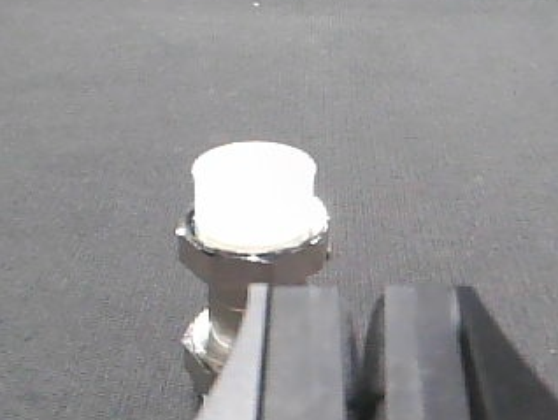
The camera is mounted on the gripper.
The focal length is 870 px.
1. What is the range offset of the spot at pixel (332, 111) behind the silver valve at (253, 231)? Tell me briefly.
Something like 12.7 in.
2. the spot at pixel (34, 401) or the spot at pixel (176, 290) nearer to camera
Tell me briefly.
The spot at pixel (34, 401), I think.
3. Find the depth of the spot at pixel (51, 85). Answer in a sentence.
Its depth is about 25.1 in.
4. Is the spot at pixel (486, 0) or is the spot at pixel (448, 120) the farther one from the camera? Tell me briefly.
Probably the spot at pixel (486, 0).
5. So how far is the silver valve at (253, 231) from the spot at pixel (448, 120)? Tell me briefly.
Straight line: 13.3 in.
